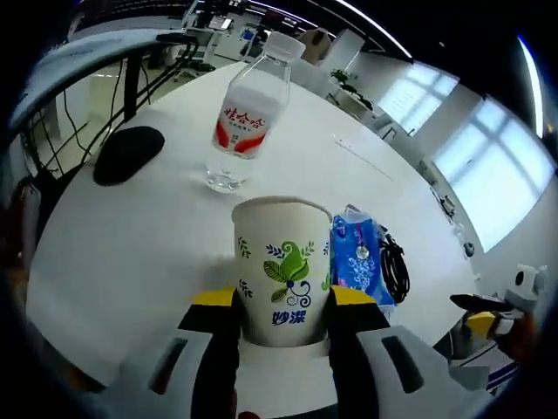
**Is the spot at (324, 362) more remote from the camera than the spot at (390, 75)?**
no

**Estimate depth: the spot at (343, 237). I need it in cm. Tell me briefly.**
Roughly 23 centimetres.

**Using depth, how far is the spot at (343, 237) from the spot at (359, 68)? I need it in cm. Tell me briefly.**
Approximately 627 centimetres.

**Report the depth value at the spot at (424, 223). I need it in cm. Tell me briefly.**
Roughly 53 centimetres from the viewpoint.

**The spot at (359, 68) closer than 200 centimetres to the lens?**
no

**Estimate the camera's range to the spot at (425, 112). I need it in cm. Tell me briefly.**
That's 236 centimetres.

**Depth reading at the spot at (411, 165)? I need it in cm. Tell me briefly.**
147 centimetres, roughly.

